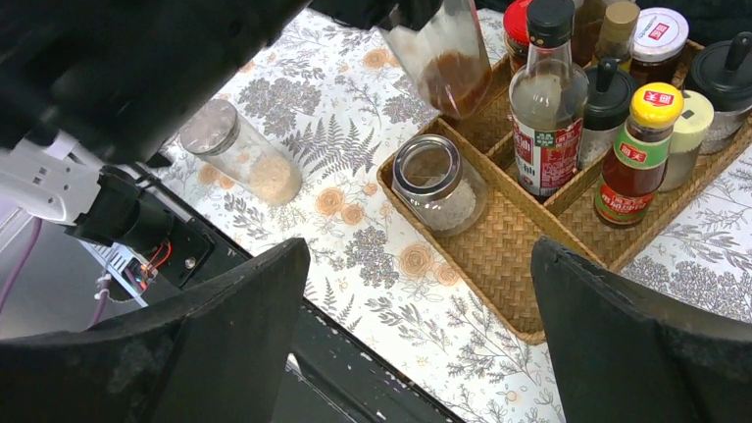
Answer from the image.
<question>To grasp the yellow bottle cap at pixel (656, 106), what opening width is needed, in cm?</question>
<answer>3.1 cm</answer>
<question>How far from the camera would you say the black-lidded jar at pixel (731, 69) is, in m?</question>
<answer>0.369 m</answer>
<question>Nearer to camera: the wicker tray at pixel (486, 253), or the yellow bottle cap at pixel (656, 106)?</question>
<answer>the yellow bottle cap</answer>
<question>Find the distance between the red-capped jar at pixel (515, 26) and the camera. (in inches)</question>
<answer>16.6 in</answer>
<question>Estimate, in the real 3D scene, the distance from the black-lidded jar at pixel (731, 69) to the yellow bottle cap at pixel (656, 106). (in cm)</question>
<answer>14.3 cm</answer>
